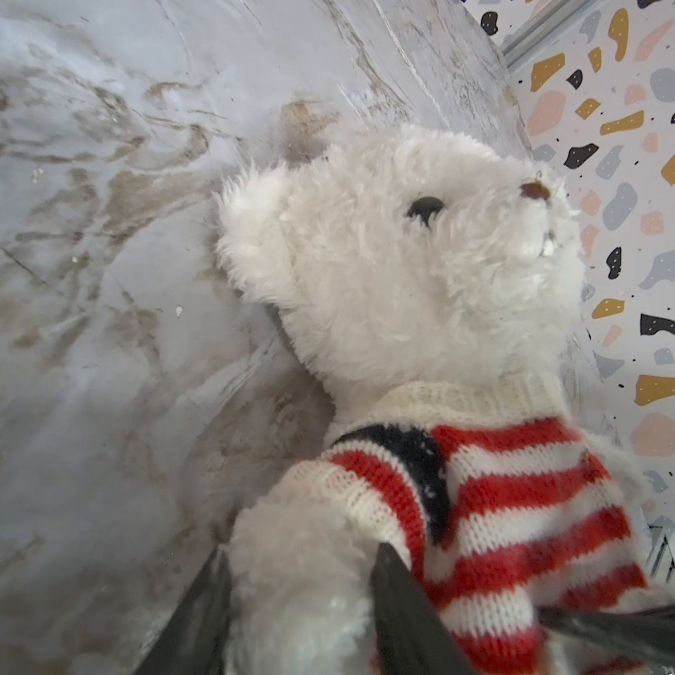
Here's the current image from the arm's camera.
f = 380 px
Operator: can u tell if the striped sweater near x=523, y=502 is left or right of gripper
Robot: right
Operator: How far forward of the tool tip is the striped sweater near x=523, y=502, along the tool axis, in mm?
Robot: 18 mm
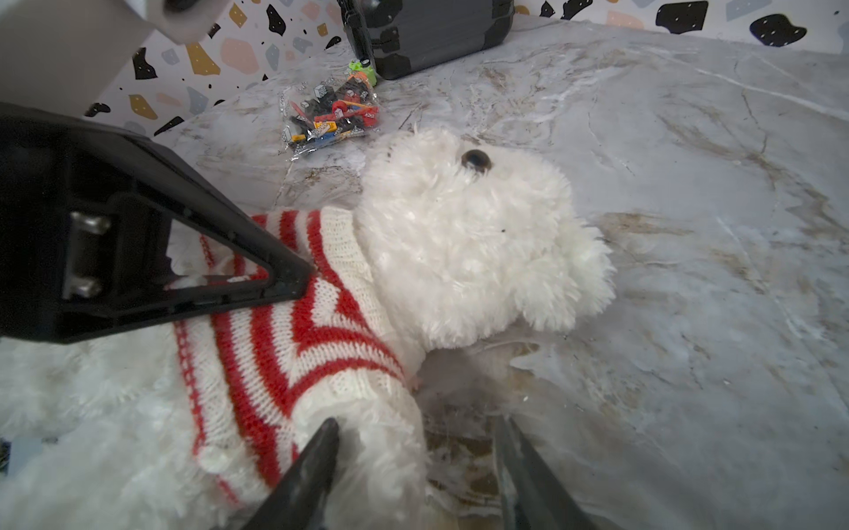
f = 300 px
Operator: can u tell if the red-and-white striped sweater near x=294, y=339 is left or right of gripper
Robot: left
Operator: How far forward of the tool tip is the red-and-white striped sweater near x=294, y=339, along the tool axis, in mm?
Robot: 34 mm
